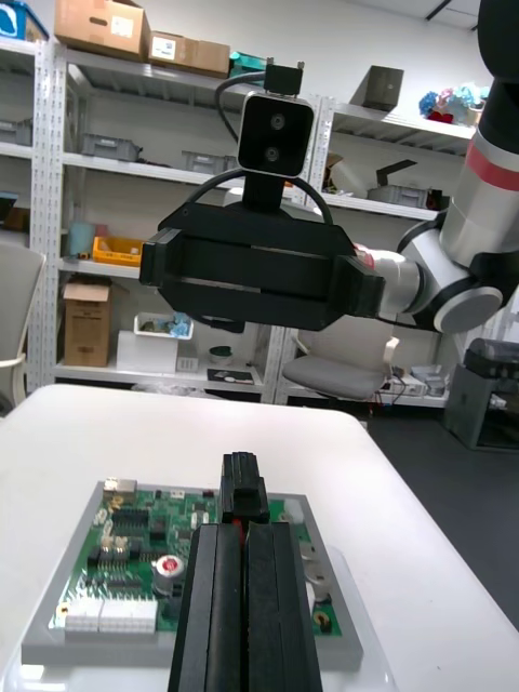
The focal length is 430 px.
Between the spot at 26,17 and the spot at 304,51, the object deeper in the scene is the spot at 304,51.
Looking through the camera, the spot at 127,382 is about 2.84 m away.
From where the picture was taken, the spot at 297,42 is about 2.77 m away.
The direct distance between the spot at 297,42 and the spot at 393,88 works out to 0.82 m.
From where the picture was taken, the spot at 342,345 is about 2.48 m away.
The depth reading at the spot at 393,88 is 2.39 m.
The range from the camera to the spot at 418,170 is 3.06 m.
